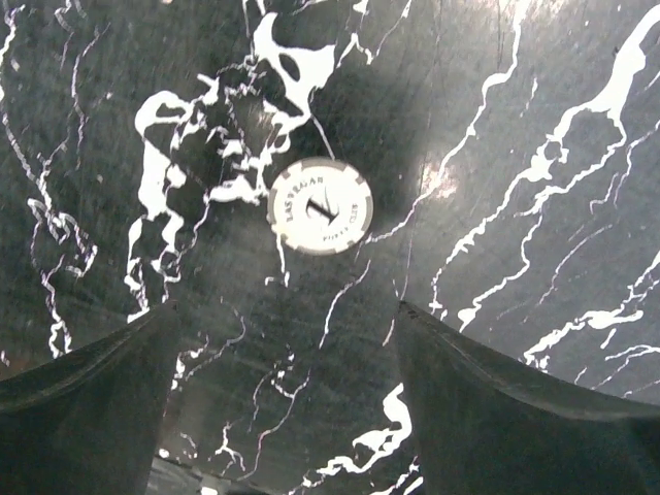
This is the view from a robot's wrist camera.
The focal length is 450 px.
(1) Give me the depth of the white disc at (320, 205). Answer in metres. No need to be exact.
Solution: ~0.17 m
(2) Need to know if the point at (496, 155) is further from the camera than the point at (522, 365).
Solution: yes
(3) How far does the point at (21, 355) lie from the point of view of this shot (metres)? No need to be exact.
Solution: ~0.22 m
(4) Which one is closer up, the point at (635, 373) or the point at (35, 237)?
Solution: the point at (35, 237)
